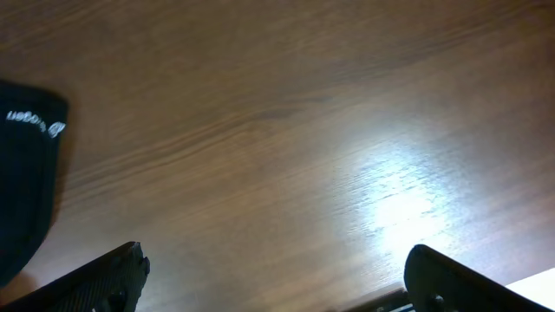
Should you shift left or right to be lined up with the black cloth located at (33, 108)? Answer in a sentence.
The side of the gripper that the black cloth located at (33, 108) is on is the left.
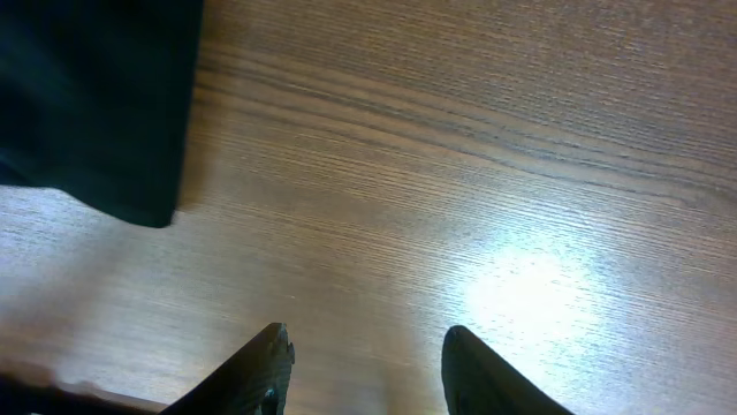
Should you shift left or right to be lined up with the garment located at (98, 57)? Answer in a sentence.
The side of the gripper that the garment located at (98, 57) is on is the left.
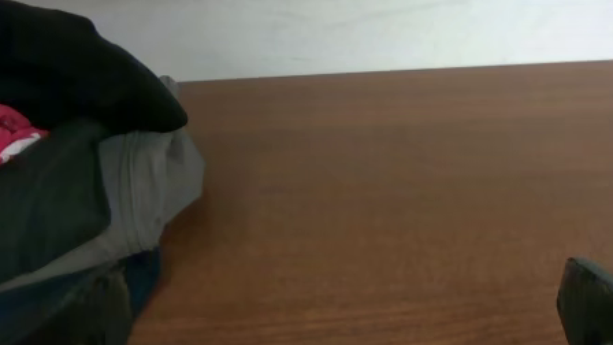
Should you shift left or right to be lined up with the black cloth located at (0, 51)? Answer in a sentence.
The side of the gripper that the black cloth located at (0, 51) is on is the left.
